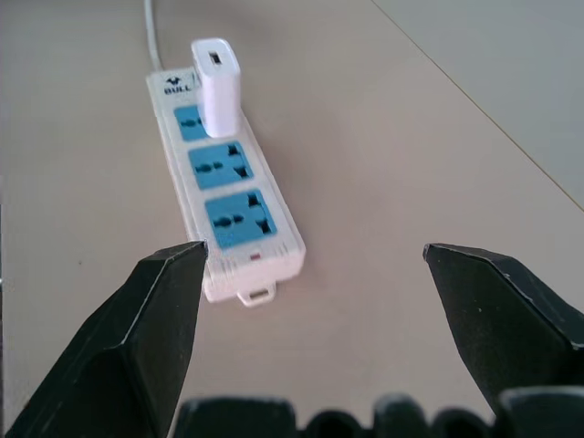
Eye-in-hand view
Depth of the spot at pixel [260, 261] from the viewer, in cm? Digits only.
18.7

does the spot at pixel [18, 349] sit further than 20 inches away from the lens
Nope

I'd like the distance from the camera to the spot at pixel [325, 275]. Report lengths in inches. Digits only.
9.0

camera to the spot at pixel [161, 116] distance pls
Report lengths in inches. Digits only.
9.5

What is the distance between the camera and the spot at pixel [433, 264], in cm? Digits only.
10.0

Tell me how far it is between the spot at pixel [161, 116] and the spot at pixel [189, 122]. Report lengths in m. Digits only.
0.019

